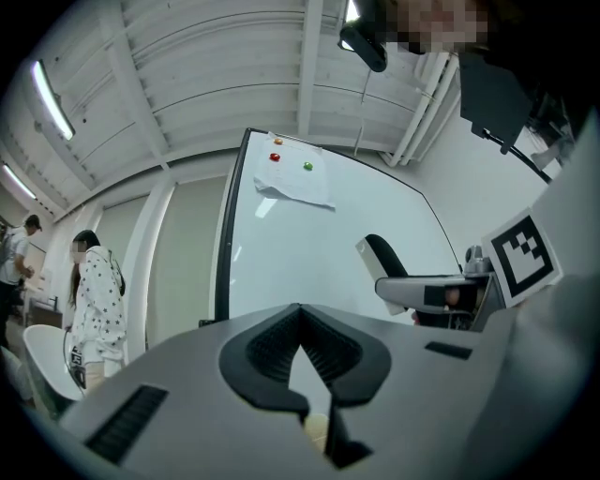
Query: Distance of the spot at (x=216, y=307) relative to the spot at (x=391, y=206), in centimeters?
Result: approximately 62.8 cm
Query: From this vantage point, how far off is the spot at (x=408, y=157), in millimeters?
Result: approximately 1417 mm
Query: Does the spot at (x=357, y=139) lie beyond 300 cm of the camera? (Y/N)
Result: N
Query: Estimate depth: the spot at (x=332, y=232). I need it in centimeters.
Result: approximately 31.3 cm
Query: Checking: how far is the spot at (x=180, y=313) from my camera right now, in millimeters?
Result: approximately 800 mm
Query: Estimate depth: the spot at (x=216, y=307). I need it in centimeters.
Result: approximately 16.9 cm
